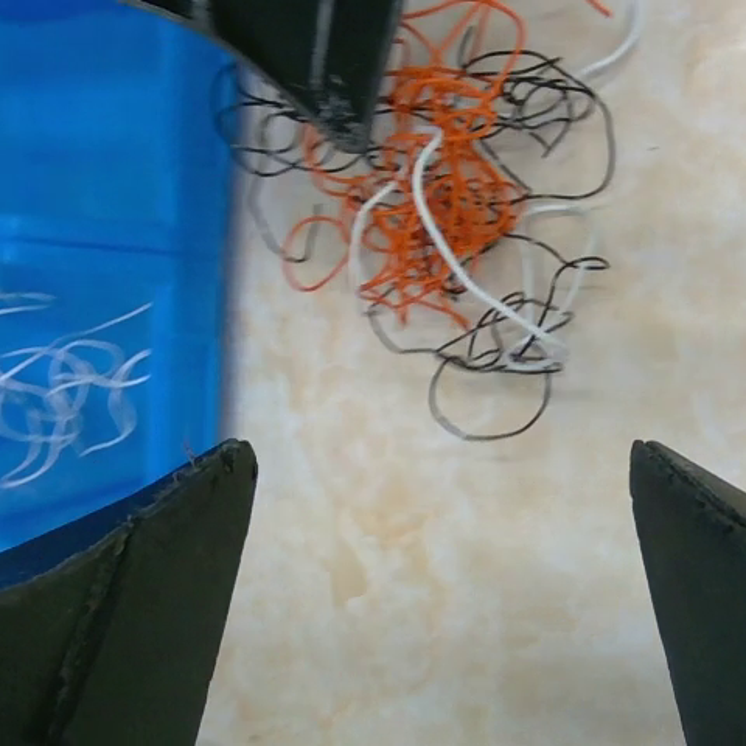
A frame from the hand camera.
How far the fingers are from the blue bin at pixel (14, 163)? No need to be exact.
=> Around 0.44 m
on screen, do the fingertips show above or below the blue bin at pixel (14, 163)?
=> Below
